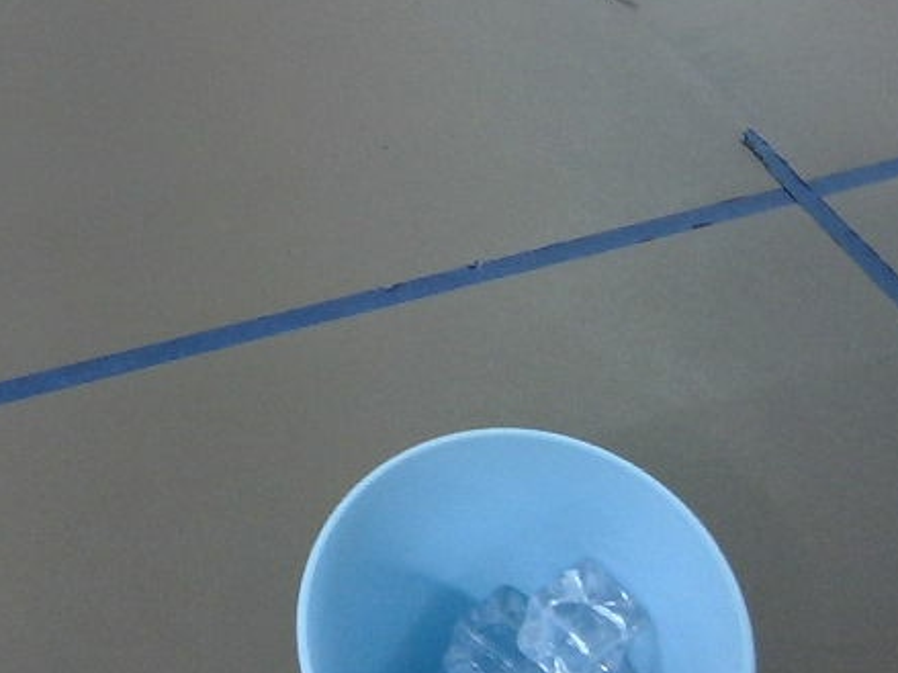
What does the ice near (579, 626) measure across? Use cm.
2.3cm or so.

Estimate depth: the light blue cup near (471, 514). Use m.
0.198m from the camera.

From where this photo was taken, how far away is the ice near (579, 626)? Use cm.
The camera is 19.7cm from the ice near (579, 626).

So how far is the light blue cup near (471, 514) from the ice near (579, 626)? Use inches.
Roughly 1.3in.

